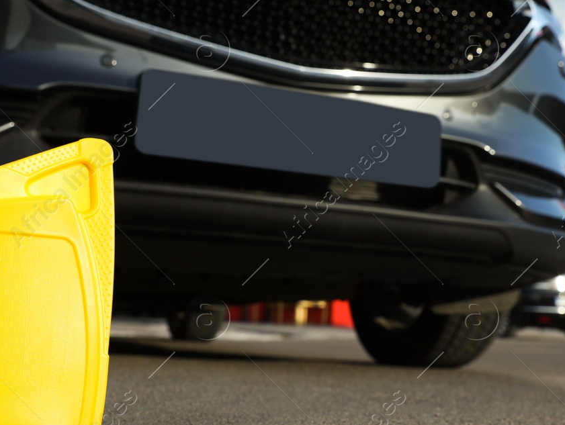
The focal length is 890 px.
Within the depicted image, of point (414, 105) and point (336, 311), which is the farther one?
point (336, 311)

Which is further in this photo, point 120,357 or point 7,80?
point 120,357

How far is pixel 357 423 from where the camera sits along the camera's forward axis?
1.94m

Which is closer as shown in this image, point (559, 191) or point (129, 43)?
point (129, 43)

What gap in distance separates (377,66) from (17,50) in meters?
0.98

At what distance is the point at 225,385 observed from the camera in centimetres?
266

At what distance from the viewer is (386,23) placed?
261cm

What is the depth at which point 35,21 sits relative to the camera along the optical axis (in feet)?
7.06

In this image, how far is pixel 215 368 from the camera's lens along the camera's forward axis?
3.28 m

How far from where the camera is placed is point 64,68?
2148mm

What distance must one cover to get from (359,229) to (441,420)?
2.04ft

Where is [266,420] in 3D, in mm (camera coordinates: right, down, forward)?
(-34, 450, 1954)

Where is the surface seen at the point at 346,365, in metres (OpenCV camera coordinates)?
(0.27, 0.63, 3.71)

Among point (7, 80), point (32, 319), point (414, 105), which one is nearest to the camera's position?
point (32, 319)

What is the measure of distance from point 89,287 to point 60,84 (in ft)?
2.60

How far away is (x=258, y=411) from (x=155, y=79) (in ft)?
2.74

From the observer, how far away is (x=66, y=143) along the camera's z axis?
7.09 ft

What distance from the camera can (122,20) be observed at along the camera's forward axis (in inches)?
87.0

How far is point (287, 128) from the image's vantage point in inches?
92.1

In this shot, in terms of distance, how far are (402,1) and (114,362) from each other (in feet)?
5.44

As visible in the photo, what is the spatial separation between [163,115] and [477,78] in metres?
0.96

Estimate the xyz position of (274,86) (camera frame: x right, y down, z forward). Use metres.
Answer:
(-0.02, -0.33, 2.34)

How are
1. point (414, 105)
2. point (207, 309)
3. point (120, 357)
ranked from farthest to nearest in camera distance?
point (207, 309)
point (120, 357)
point (414, 105)
